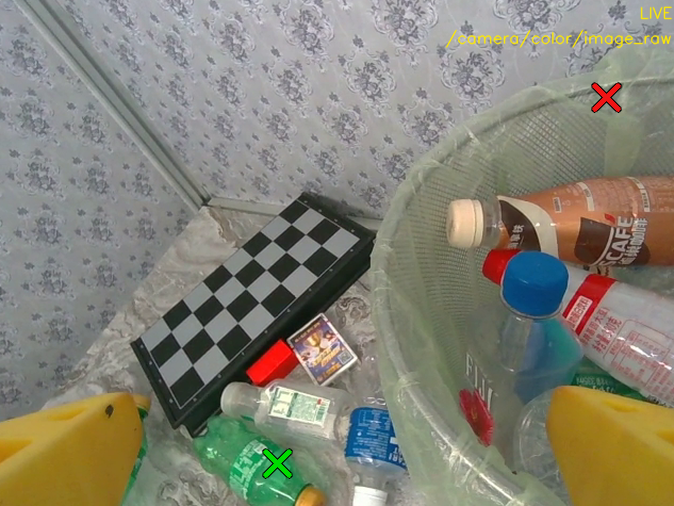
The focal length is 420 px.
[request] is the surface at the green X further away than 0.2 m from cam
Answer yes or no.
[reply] yes
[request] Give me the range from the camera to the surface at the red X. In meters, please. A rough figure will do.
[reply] 0.26 m
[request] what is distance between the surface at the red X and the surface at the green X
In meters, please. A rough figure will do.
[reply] 0.42 m
